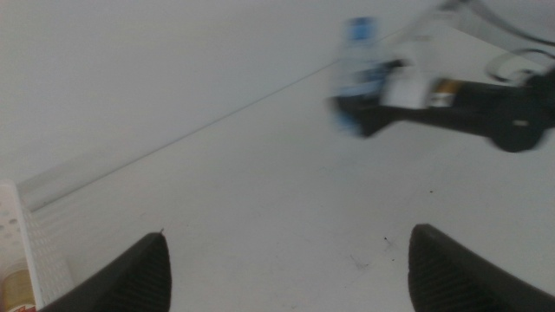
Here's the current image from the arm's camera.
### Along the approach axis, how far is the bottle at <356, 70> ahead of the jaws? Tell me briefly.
15.3 in in the pointing direction.

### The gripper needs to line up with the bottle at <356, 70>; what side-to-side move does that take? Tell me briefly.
Probably 3.7 in right.

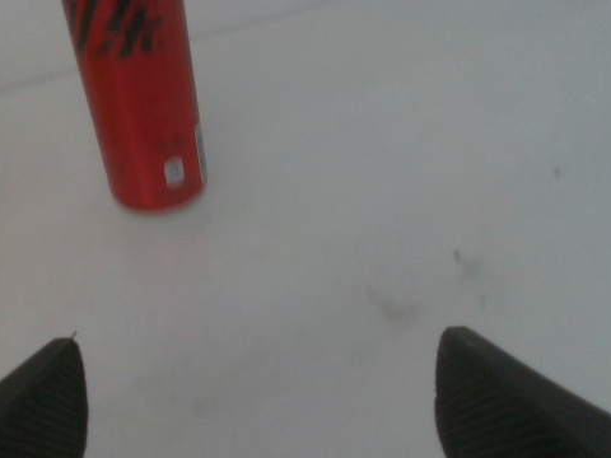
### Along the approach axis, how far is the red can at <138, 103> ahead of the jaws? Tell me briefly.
6.8 in in the pointing direction.

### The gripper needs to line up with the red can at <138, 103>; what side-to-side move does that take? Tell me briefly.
Probably 2.0 in left.

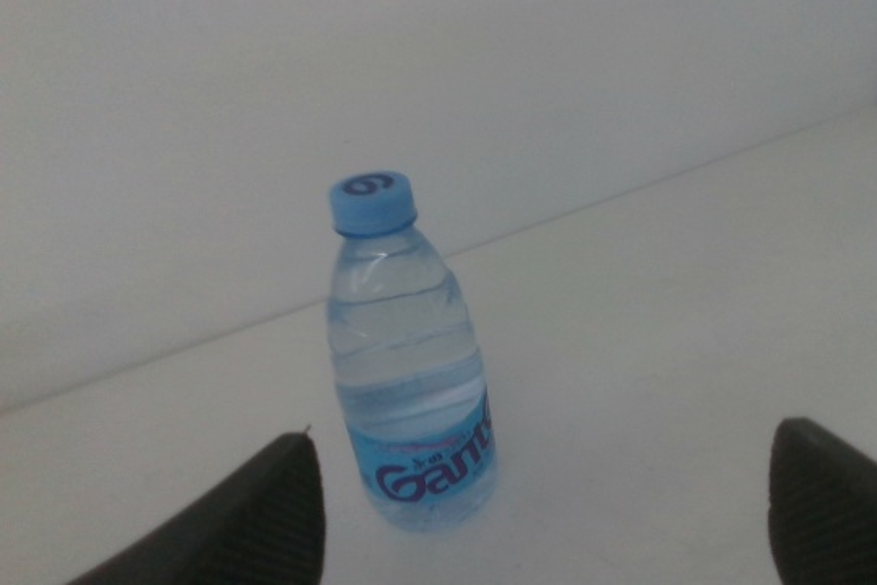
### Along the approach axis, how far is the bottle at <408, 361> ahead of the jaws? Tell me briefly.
6.5 in in the pointing direction.

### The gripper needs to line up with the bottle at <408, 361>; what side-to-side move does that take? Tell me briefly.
Probably 1.9 in left.

